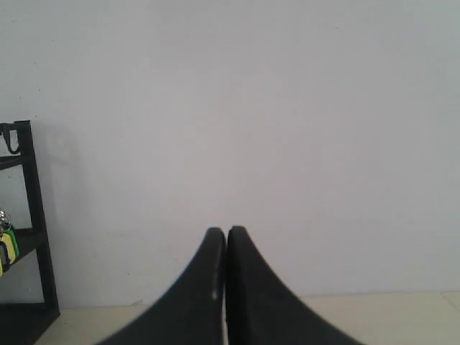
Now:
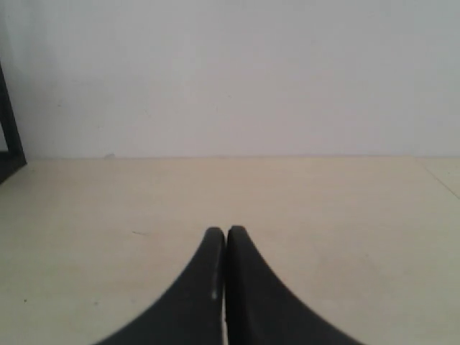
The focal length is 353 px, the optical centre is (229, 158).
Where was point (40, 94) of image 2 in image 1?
[78, 248]
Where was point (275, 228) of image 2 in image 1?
out of view
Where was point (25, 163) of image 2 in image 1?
[59, 314]
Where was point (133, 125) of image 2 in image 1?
[161, 271]
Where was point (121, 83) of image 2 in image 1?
[151, 234]
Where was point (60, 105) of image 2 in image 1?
[95, 257]
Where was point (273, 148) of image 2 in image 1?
[296, 286]
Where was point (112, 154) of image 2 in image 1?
[141, 300]
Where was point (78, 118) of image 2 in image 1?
[111, 267]
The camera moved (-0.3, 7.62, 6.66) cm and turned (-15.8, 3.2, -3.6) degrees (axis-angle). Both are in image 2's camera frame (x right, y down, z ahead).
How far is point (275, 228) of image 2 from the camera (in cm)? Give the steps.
Match in image 1: out of view, so can't triangulate
Depth ~ 48.8 cm
